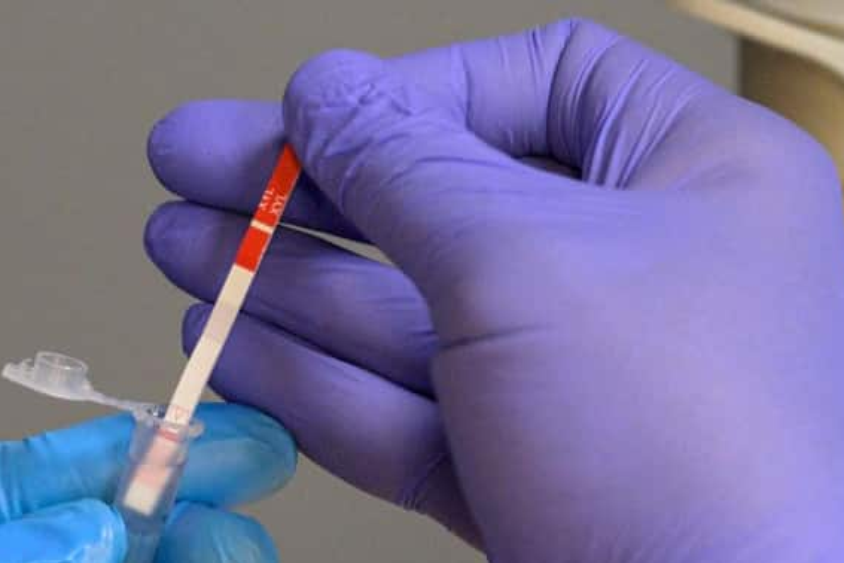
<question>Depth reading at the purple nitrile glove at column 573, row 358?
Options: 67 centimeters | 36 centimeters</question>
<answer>36 centimeters</answer>
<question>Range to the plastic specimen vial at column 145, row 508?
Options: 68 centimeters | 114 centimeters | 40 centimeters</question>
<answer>40 centimeters</answer>
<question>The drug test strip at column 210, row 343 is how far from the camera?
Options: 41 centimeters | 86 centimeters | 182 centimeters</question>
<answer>41 centimeters</answer>
